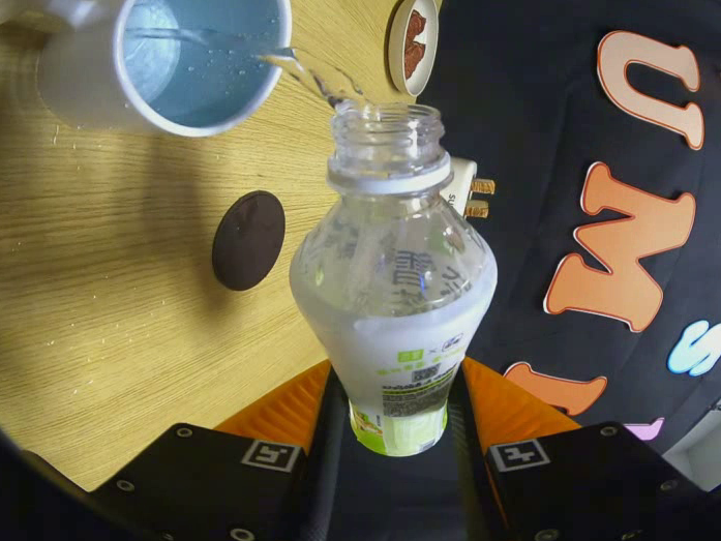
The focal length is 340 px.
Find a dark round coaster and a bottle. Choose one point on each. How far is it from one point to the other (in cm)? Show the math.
Dark round coaster: at (250, 231), depth ≈ 31.1 cm
Bottle: at (393, 267), depth ≈ 8.0 cm
Gap across the image ≈ 14.6 cm
Depth gap = 31.1 - 8.0 = 23.1 cm
Distance = √(gap across the image² + depth gap²) = √(14.6² + 23.1²) = 27.3 cm
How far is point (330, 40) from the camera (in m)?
0.330
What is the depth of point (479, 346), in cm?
67.6
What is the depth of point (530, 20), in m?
0.620
